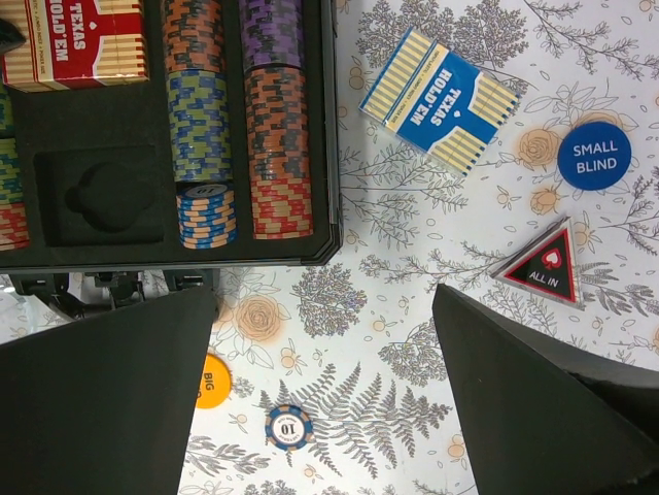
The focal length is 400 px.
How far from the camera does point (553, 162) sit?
11.57 inches

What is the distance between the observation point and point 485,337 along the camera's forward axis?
10.2 cm

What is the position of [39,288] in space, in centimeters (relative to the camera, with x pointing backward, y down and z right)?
(-29.8, 2.9, -21.5)

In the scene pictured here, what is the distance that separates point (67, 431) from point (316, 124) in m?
0.223

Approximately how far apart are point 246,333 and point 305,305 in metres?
0.055

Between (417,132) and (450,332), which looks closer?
(450,332)

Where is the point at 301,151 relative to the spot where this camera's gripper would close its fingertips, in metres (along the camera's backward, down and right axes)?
(-0.101, -0.078, -0.014)

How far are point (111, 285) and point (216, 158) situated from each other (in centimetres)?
12.4

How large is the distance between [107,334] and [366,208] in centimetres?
24.3

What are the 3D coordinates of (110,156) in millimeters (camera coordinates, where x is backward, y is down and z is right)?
(-282, -65, -153)

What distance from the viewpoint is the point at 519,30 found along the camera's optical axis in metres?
0.286

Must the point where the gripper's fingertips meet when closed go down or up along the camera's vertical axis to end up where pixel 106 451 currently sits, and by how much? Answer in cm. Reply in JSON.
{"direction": "down", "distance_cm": 2.1}

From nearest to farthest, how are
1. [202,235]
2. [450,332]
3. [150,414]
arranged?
[150,414] < [450,332] < [202,235]

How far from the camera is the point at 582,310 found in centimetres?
30.4

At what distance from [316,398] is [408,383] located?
0.077 meters

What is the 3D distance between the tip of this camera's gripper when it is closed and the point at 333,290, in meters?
0.174

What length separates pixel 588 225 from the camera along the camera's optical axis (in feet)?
0.973

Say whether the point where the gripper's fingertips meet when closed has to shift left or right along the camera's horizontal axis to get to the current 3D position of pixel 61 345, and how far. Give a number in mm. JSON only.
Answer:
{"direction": "left", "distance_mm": 47}

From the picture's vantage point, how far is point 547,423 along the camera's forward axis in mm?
74

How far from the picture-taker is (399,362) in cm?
32.4

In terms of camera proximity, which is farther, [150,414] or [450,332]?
[450,332]

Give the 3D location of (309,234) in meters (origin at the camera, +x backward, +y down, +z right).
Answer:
(-0.259, -0.009, -0.012)

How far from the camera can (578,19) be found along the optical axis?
28.1 centimetres

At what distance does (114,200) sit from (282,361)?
180 mm

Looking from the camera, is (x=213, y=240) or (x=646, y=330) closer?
(x=213, y=240)

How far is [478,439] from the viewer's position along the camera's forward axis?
0.350 ft

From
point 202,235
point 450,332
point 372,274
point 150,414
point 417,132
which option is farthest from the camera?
point 372,274
